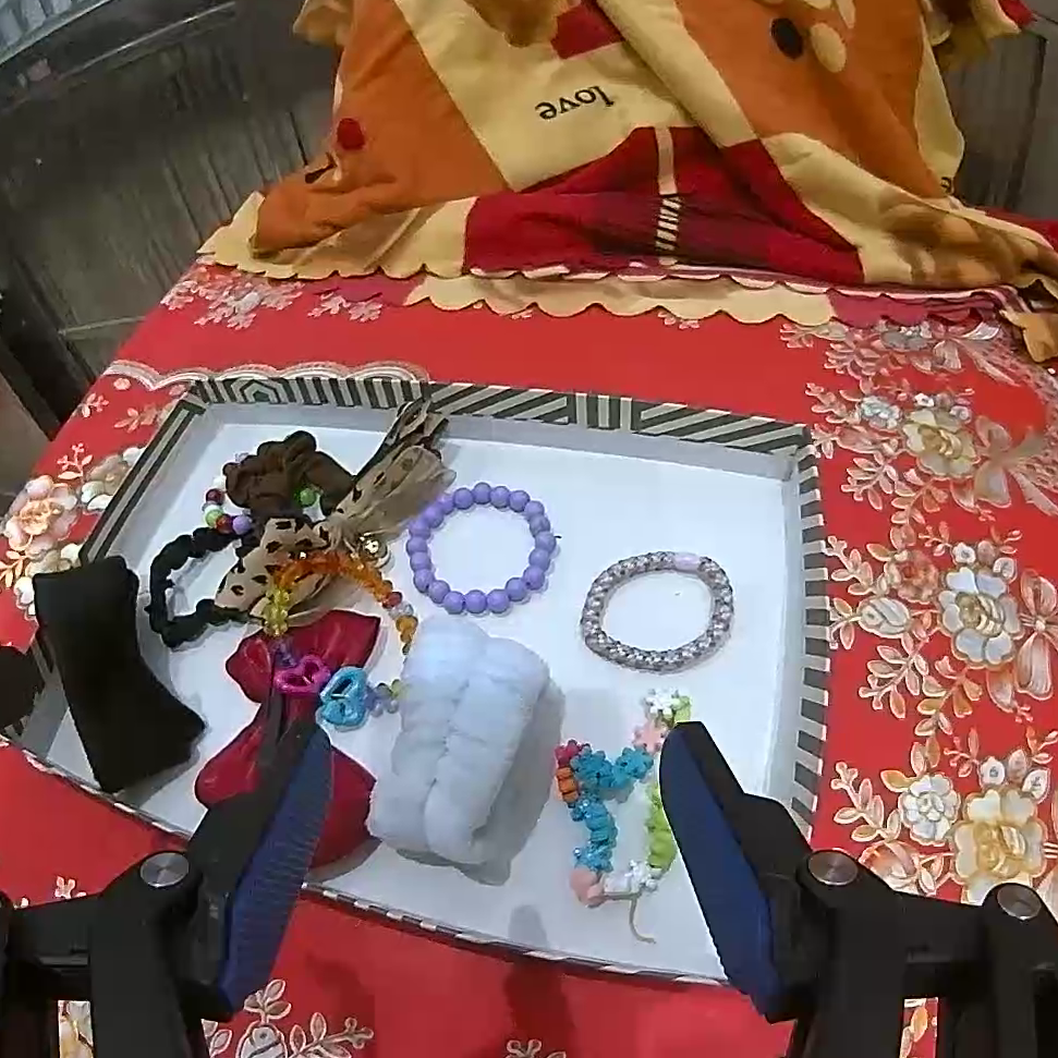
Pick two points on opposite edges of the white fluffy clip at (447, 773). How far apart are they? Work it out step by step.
Real size: about 7.8 cm
Edges: (425, 852), (487, 634)
Size in pixels = sqrt((487 - 425)^2 + (852 - 634)^2) = 227 px
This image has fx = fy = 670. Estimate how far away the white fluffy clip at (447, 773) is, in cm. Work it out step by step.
Depth = focal length * real size / size in pixels = 670 * 7.8 / 227 = 23.0 cm
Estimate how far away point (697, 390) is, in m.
0.34
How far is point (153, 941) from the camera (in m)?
0.06
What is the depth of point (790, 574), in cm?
26.7
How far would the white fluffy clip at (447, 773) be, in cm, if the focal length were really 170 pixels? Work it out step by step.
Depth = focal length * real size / size in pixels = 170 * 7.8 / 227 = 5.8 cm
